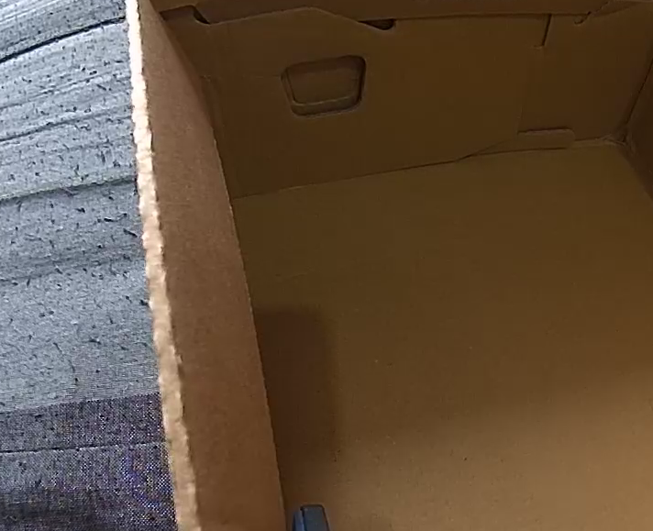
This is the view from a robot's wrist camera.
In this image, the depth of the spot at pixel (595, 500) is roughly 166 mm.
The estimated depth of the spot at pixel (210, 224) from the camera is 118 mm.
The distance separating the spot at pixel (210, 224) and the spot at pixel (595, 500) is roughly 154 mm.
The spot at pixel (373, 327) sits 201 mm from the camera.
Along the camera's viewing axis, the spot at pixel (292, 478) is 171 mm out.
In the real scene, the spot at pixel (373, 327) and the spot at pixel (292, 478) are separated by 61 mm, point to point.
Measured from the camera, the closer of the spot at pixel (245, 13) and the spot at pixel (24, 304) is the spot at pixel (245, 13).
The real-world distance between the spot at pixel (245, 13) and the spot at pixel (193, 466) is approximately 146 mm.
